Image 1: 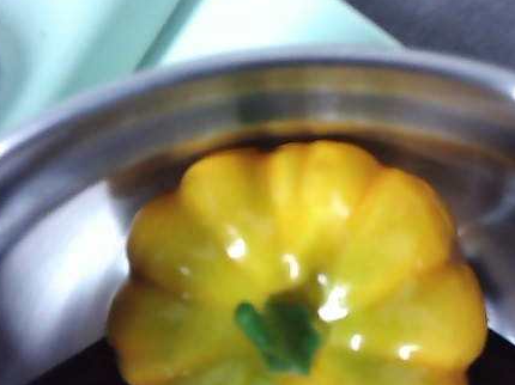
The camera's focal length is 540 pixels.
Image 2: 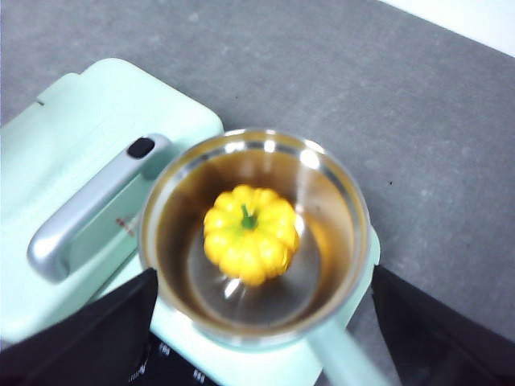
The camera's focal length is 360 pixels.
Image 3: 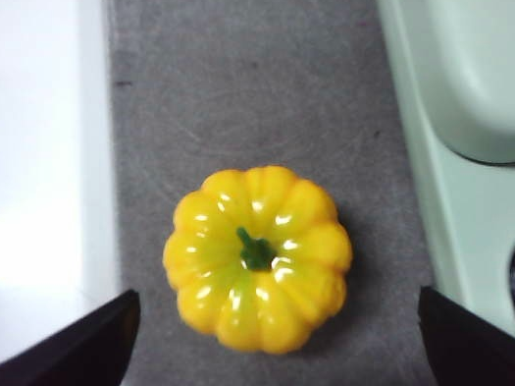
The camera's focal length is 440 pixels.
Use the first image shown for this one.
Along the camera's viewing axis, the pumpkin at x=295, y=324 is 3 in out.
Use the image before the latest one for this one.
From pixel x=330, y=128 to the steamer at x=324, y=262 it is 9 in.
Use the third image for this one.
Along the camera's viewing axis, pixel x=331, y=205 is 7 in out.
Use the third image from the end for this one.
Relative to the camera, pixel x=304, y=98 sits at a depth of 4 in.
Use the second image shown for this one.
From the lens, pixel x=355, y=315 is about 14 in away.
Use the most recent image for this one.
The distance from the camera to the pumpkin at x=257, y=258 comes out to 7 in.
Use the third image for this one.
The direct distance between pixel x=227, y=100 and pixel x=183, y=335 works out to 5 in.
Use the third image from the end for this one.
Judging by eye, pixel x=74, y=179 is 4 in from the camera.
